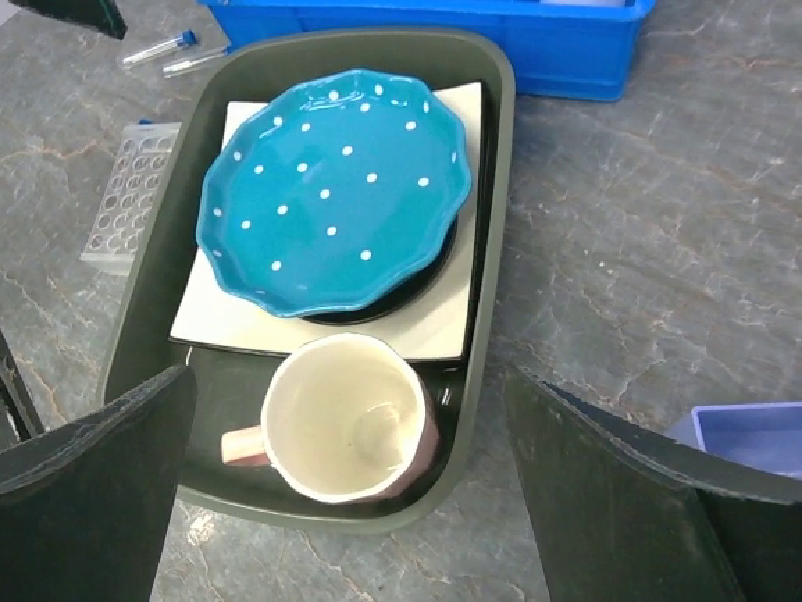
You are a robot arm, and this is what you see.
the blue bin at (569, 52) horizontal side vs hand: right
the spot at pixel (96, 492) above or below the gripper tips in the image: below
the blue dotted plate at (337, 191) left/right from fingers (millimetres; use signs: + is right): -9
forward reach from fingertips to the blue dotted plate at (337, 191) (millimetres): 229
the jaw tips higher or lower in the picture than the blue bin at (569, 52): lower
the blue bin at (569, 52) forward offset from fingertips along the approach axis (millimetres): 293
